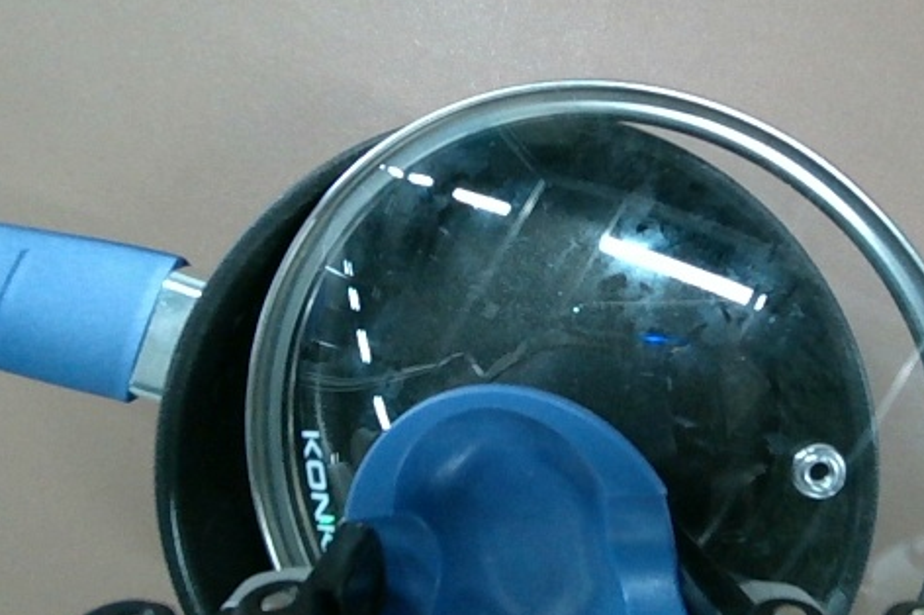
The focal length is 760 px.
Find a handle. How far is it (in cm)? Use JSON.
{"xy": [38, 304], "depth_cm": 17.9}
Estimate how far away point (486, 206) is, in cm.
18.1
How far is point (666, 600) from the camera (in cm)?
11.9
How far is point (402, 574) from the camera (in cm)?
13.6
